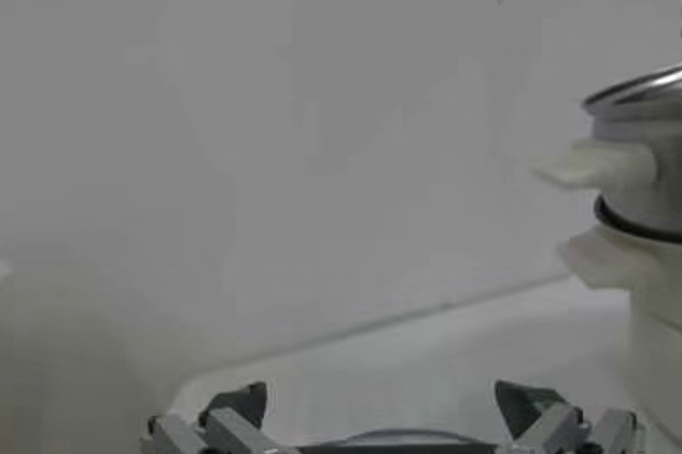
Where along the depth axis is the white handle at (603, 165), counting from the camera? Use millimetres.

297 mm

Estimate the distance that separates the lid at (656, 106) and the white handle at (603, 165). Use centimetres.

3.8 cm

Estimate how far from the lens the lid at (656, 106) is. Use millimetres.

273 mm

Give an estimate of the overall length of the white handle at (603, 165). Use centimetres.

5.2 cm

